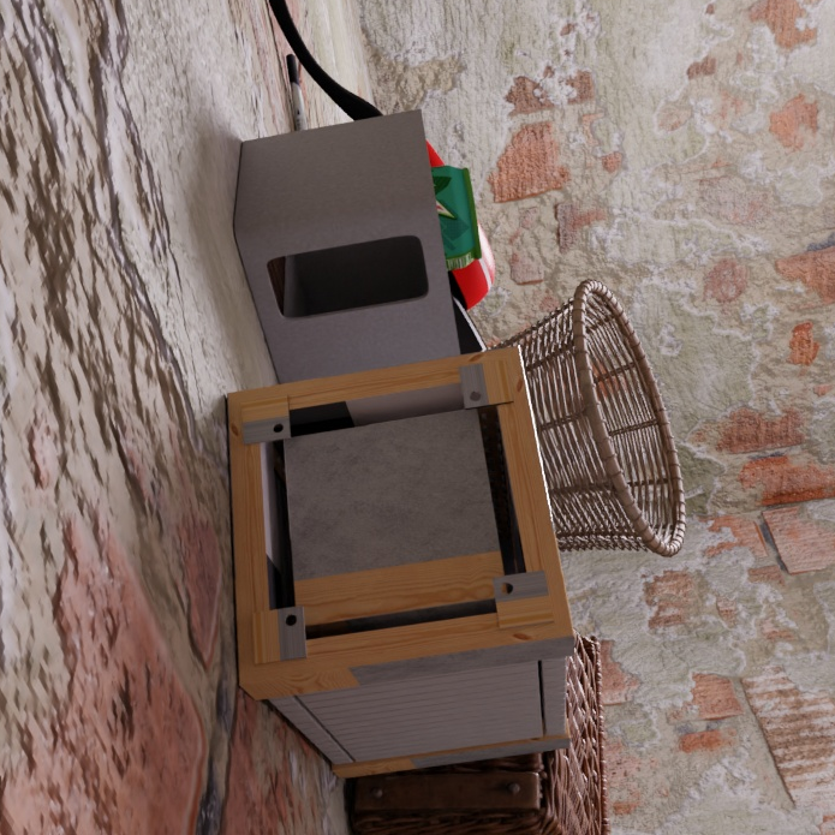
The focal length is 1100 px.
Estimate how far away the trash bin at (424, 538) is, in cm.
60.1
